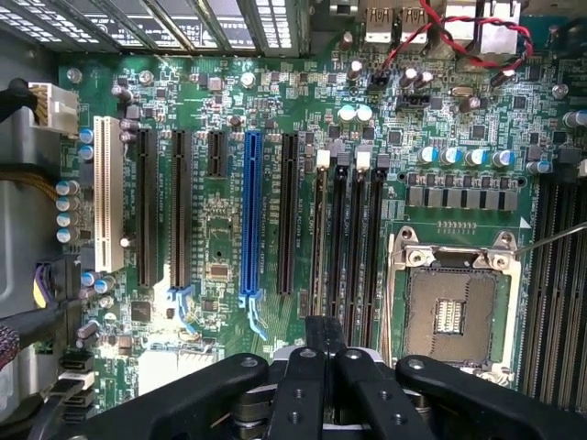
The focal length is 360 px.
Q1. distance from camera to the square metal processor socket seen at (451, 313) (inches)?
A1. 8.1in.

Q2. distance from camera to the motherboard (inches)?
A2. 7.8in.

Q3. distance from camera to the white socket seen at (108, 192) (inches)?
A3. 7.6in.

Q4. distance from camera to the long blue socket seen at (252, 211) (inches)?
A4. 7.8in.

